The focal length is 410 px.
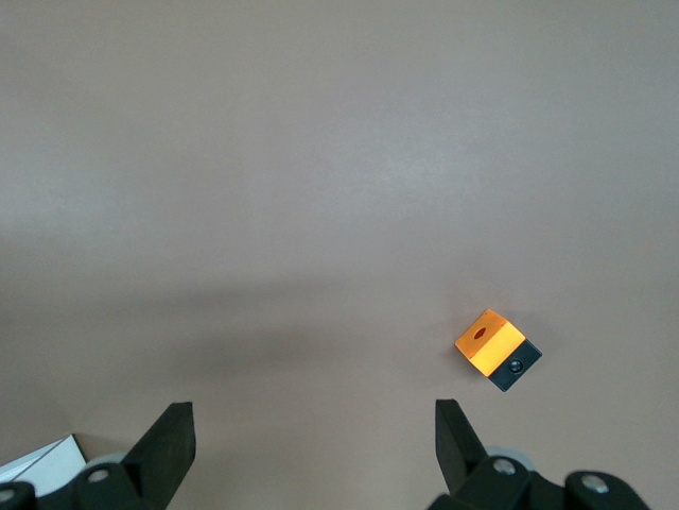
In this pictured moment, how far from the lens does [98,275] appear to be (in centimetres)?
59.0

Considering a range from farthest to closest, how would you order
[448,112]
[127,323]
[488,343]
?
[127,323] > [448,112] > [488,343]

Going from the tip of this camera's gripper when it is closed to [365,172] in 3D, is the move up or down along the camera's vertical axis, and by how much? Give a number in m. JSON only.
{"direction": "up", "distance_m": 0.176}

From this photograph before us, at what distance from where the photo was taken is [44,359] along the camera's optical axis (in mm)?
604

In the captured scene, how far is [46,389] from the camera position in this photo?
1.999 ft

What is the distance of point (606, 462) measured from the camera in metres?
0.618

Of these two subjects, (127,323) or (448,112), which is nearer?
(448,112)

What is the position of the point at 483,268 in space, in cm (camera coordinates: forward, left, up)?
(58.5, -20.1, -1.7)

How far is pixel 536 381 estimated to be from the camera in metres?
0.604

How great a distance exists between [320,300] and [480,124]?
33.0 cm

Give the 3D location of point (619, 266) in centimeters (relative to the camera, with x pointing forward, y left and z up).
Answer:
(58.3, -39.7, -1.4)

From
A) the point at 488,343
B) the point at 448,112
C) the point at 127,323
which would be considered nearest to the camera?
the point at 488,343

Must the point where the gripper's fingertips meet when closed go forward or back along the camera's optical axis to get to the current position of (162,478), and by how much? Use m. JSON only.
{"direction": "back", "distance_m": 0.037}

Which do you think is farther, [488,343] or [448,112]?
[448,112]

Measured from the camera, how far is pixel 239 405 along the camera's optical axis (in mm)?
611

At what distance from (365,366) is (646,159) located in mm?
490

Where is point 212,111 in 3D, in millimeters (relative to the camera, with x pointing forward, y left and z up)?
(563, 178, 200)

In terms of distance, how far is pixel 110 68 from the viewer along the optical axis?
55.8 cm

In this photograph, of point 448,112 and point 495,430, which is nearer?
point 448,112

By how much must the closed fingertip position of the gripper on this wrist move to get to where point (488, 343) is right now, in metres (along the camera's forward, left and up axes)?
(0.359, -0.198, -0.051)

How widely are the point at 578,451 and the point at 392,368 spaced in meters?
0.314

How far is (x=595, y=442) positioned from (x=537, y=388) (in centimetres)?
12.7

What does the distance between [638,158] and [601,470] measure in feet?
1.524

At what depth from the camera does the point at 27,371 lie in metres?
0.606

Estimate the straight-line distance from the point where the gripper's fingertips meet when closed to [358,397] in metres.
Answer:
0.471

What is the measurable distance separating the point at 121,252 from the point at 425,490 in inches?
22.77

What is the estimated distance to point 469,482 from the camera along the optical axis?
103mm
